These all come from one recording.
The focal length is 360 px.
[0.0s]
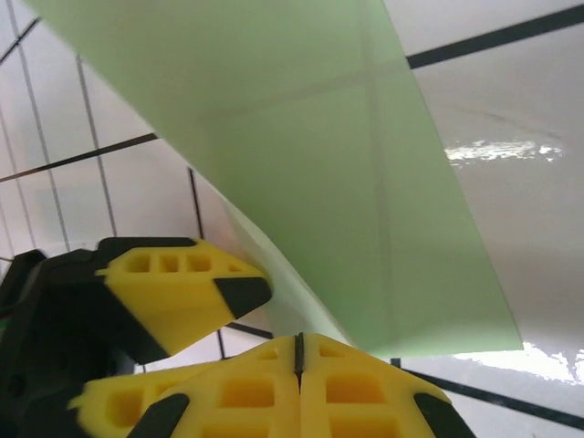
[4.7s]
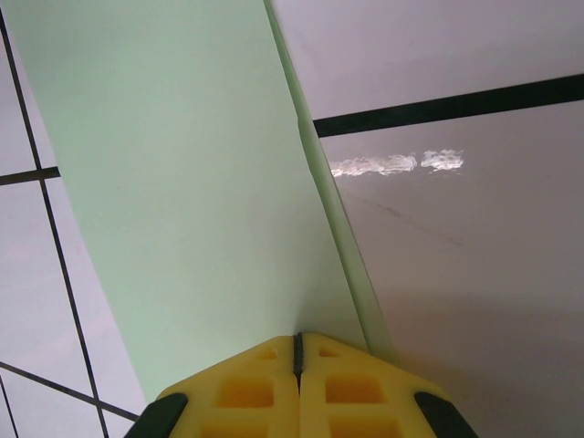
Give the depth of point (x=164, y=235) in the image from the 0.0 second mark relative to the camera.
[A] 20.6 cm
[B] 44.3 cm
A
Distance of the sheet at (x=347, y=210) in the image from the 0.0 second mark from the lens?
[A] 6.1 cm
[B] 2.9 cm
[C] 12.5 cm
C
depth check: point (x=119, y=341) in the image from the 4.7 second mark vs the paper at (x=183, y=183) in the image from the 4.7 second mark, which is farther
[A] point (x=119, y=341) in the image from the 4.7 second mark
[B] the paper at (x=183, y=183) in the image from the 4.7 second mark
A
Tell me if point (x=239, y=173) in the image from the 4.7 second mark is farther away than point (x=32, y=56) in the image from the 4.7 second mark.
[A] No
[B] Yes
A
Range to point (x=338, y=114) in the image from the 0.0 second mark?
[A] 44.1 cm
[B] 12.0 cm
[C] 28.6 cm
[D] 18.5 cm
B
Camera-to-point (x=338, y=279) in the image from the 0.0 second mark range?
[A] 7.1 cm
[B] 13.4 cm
B
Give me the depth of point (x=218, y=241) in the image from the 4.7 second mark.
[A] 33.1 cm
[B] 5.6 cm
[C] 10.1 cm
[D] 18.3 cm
C
